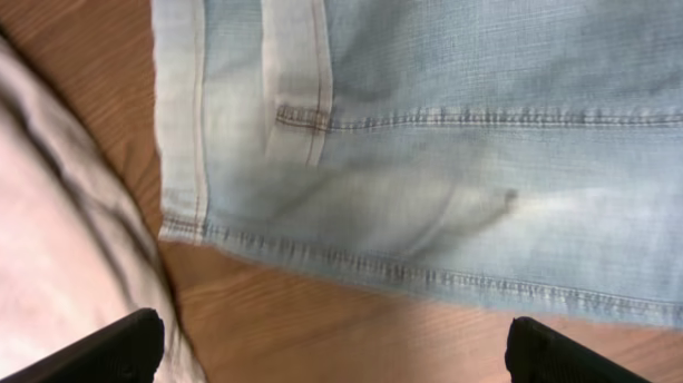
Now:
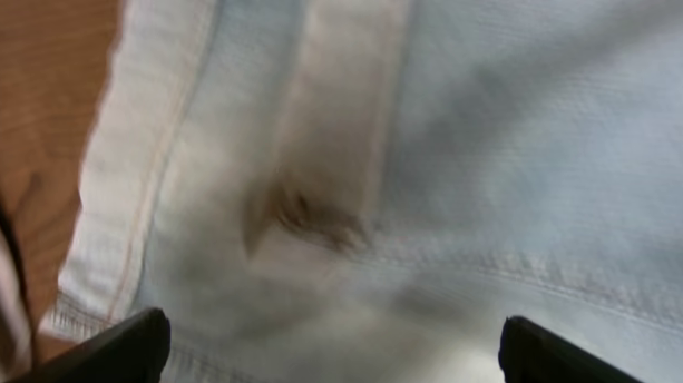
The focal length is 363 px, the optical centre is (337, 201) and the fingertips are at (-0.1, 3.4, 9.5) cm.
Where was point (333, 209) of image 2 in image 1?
[305, 105]
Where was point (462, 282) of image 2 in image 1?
[403, 135]
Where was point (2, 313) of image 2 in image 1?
[136, 231]
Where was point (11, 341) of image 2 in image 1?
[145, 249]
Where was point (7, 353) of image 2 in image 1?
[145, 255]
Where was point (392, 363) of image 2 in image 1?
[377, 205]
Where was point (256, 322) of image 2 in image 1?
[287, 201]
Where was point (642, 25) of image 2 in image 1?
out of view
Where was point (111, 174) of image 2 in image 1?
[173, 128]
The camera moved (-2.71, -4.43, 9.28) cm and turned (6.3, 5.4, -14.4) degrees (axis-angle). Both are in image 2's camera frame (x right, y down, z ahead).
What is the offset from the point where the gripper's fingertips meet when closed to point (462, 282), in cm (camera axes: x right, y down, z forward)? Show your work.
Same point in image 1: (403, 135)
Lens distortion: small
Corrected for the turn = (403, 135) rotated by (-6.3, -5.4, 14.4) degrees = (377, 190)
Disparity in y = 190 - 282 = -92 px
Pixels from centre = 190 - 201 = -11 px
Depth = (focal length × move down - pixels from centre × move ahead) / disparity = (363 × (-4.43) - (-11) × 9.28) / (-92) = (-1608.09 - (-102.08)) / (-92) = -1506.01 / (-92) = 16.4 cm
Right of the camera = (x - centre x) × depth / focal length = (462 - 337) × 16.4 / 363 = 5.6 cm
Down from the camera = (y - centre y) × depth / focal length = (282 - 201) × 16.4 / 363 = 3.7 cm
From the fingertips = (right, down, depth) - fingertips = (5.6, 3.7, 16.4) - (-0.1, 3.4, 9.5) = (5.7, 0.3, 6.9) cm
If I closed now, would that point be between the fingertips? no
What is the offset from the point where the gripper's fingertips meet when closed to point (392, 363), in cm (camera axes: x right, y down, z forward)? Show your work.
Same point in image 1: (377, 205)
Lens distortion: small
Corrected for the turn = (377, 205) rotated by (-6.3, -5.4, 14.4) degrees = (336, 250)
Disparity in y = 250 - 363 = -113 px
Pixels from centre = 250 - 201 = 49 px
Depth = (focal length × move down - pixels from centre × move ahead) / disparity = (363 × (-4.43) - 49 × 9.28) / (-113) = (-1608.09 - 454.72) / (-113) = -2062.81 / (-113) = 18.3 cm
Right of the camera = (x - centre x) × depth / focal length = (392 - 337) × 18.3 / 363 = 2.8 cm
Down from the camera = (y - centre y) × depth / focal length = (363 - 201) × 18.3 / 363 = 8.2 cm
From the fingertips = (right, down, depth) - fingertips = (2.8, 8.2, 18.3) - (-0.1, 3.4, 9.5) = (2.9, 4.8, 8.8) cm
If I closed now, would that point be between the fingertips? no
